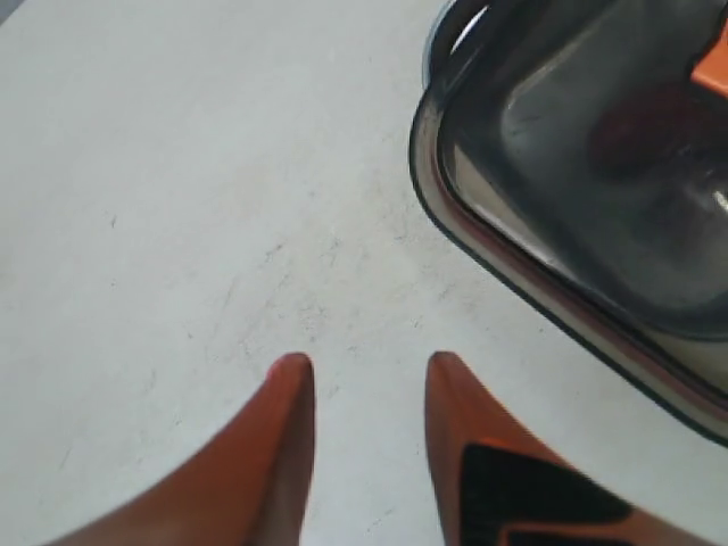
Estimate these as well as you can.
Q1. The lid located at (592, 171) from the spot at (65, 105), distance, in cm?
A1. approx. 33.9 cm

Q2. The spot at (497, 495) from the spot at (647, 429), distance, in cm?
A2. approx. 16.2 cm

Q3. The spot at (352, 422) from the spot at (209, 46), distance, in cm?
A3. approx. 23.4 cm

Q4. The spot at (325, 154) from the spot at (196, 493), distance, in cm?
A4. approx. 22.9 cm

Q5. So which is further, the spot at (497, 495) or the lid located at (592, 171)?
A5. the lid located at (592, 171)

Q6. Camera distance of the spot at (209, 46), in cm?
A6. approx. 33.8 cm

